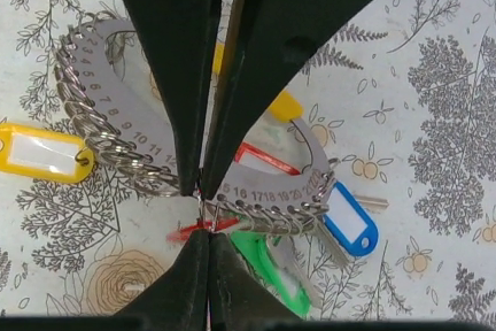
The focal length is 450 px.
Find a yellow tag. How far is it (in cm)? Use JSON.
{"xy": [17, 148], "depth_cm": 19.7}
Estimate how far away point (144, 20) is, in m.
0.088
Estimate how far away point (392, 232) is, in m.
0.251
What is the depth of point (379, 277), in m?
0.247
